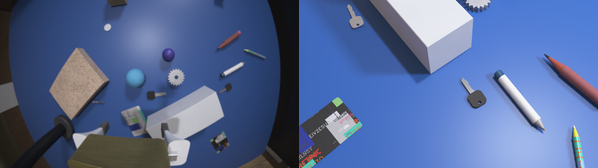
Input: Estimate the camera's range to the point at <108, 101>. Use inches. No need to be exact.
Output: 12 inches.
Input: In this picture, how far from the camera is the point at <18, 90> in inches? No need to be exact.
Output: 13 inches.
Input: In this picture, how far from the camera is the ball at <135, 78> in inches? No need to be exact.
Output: 10 inches.
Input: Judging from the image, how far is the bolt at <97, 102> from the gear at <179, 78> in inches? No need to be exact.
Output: 9 inches.
